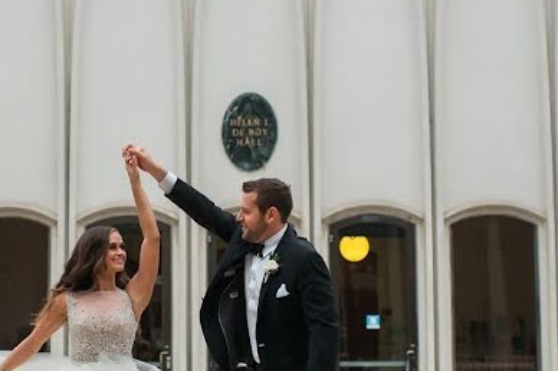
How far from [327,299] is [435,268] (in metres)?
10.8

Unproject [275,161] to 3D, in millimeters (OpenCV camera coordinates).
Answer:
(-51, -308, 16259)

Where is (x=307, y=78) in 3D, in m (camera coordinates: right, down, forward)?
(0.36, -1.40, 16.44)

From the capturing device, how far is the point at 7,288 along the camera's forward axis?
53.1ft

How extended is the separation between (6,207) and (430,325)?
18.7 feet

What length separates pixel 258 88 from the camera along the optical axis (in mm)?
16431

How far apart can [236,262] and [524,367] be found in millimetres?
11174

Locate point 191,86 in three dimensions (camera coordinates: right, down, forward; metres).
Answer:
(-1.14, -1.29, 16.32)

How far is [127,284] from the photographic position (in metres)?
6.12

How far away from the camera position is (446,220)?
16.4 metres

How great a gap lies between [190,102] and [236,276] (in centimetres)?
1045

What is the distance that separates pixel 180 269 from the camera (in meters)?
16.2

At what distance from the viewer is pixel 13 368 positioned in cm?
586

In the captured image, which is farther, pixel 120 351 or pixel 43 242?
pixel 43 242

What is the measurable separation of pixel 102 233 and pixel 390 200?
10625mm

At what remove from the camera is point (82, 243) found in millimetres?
5971

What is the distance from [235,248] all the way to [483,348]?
11.0m

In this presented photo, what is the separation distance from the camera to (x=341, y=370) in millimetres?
16482

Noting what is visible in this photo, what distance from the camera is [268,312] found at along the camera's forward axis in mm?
5786

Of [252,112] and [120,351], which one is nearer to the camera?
[120,351]
